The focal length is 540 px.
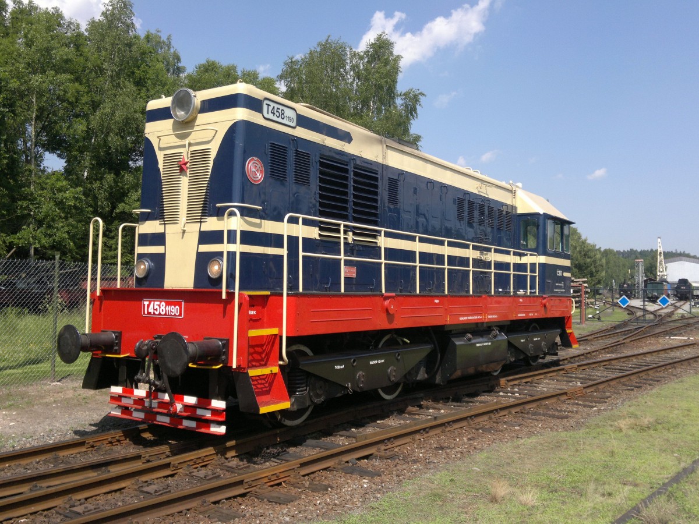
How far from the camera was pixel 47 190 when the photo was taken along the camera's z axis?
67.6 ft

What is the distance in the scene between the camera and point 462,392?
9.52 metres

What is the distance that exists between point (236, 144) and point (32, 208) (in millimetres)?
17599

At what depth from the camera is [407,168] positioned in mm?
9305

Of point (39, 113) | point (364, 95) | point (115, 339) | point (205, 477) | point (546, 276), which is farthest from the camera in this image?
point (364, 95)

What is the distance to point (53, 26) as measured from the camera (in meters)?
28.0

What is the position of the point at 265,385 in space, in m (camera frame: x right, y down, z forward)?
(-0.88, 1.30, 5.65)

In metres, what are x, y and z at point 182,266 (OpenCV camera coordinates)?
(-2.06, 0.06, 6.61)

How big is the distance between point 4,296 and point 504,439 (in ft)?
44.6

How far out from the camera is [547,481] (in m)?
5.29

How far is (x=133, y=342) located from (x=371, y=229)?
3877 millimetres

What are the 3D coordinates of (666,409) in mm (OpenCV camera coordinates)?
(5163, 2394, 8742)

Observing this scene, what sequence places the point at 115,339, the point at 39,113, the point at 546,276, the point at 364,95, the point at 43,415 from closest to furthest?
the point at 115,339 → the point at 43,415 → the point at 546,276 → the point at 39,113 → the point at 364,95

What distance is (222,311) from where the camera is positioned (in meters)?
5.60

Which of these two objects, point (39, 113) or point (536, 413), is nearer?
point (536, 413)

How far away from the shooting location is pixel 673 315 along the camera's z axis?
106 feet

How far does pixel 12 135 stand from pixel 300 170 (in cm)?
2123

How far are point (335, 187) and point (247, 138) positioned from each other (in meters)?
1.69

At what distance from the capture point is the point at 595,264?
61844 millimetres

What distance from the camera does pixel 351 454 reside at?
237 inches

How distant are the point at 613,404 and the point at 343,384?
5.35 m
